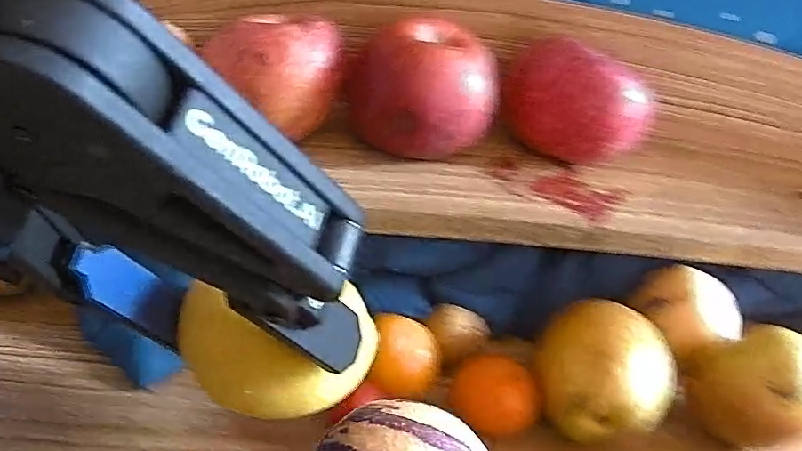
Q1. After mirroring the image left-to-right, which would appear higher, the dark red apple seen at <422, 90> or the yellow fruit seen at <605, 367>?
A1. the dark red apple

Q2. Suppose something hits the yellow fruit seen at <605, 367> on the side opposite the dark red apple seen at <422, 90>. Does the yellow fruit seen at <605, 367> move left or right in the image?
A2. left

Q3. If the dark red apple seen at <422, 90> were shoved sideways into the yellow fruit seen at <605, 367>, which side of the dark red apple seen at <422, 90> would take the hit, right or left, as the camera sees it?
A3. right

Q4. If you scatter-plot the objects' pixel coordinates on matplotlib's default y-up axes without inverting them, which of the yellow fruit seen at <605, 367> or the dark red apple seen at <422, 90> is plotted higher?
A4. the yellow fruit

